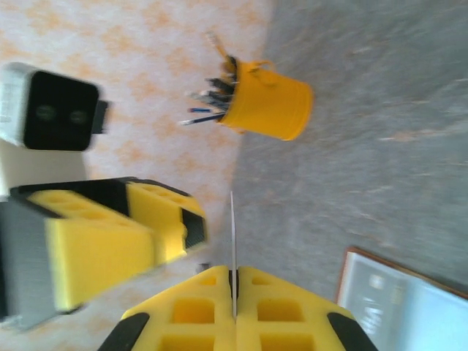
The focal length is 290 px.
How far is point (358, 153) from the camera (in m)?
0.31
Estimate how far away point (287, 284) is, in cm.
7.7
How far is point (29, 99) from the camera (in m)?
0.14
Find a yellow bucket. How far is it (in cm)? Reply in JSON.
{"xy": [272, 104], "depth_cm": 38.4}
